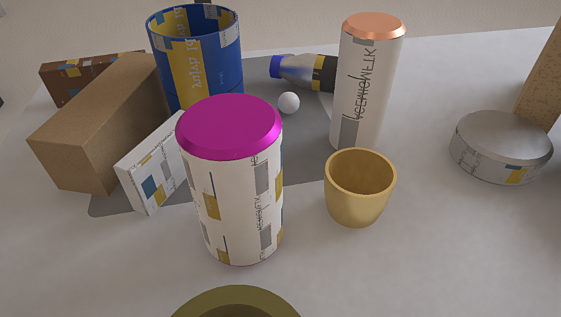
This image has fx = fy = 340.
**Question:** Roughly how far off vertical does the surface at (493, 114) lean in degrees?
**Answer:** ~90 degrees

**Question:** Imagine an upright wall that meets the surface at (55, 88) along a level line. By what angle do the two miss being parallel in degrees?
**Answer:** ~0 degrees

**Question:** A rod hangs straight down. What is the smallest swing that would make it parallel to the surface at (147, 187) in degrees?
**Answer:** ~0 degrees

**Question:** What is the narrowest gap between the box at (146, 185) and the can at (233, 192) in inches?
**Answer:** ~2 inches

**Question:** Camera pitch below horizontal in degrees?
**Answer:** ~43 degrees

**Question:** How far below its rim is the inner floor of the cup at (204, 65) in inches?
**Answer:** ~5 inches

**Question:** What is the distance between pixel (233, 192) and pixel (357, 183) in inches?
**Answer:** ~6 inches

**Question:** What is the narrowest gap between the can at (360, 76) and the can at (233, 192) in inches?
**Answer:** ~4 inches

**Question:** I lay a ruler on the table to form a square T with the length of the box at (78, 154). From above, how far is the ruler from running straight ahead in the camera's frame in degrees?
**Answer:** ~79 degrees

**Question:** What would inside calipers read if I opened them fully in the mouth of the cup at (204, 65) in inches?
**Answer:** ~3 inches

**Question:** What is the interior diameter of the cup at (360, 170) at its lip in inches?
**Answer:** ~2 inches

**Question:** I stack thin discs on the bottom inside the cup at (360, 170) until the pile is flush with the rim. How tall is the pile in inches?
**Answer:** ~2 inches

